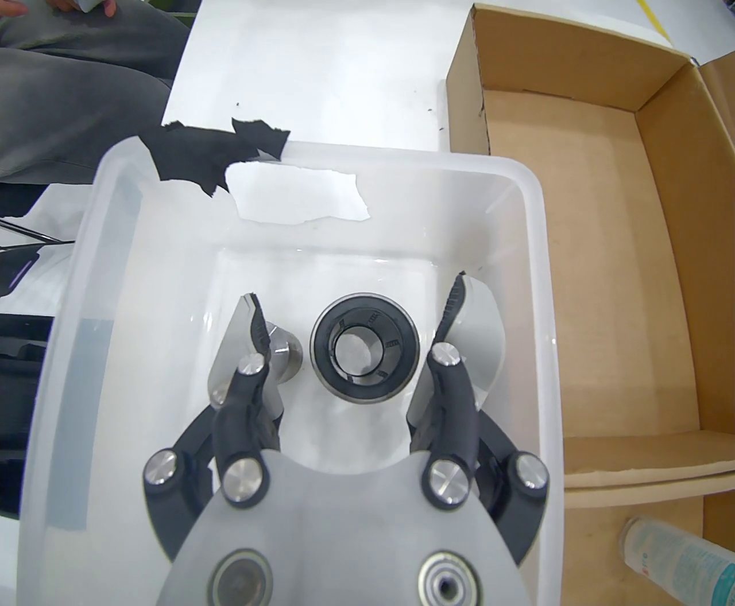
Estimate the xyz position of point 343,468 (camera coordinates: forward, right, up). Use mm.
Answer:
(180, -10, -117)

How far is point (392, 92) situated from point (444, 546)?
31.6 centimetres

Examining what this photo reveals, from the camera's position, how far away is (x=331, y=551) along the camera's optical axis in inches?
1.89

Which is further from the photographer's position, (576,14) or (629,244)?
(576,14)

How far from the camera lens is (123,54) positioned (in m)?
0.359

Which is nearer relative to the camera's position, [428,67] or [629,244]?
[629,244]

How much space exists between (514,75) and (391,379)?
297mm

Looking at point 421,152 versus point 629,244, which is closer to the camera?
point 421,152

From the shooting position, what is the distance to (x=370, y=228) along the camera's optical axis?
17.8 cm

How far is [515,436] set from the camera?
11.2 centimetres

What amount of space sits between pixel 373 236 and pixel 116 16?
529mm

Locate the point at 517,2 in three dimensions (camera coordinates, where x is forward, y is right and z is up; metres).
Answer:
(0.290, 0.189, 0.345)

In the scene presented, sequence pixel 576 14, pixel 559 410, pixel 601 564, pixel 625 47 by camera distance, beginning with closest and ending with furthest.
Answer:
pixel 559 410, pixel 601 564, pixel 625 47, pixel 576 14

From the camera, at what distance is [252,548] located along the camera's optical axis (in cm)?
4.8

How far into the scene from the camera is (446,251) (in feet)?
0.649

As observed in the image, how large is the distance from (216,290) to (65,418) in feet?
0.389

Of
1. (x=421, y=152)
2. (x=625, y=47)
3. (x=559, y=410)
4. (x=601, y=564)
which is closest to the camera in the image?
(x=559, y=410)

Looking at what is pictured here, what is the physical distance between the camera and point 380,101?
252 millimetres

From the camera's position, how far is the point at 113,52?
1.161 feet

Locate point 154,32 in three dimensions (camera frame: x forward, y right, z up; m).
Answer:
(0.366, -0.300, 0.384)

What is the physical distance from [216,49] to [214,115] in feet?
0.292

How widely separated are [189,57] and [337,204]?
267 mm

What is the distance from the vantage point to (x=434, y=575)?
0.045 meters
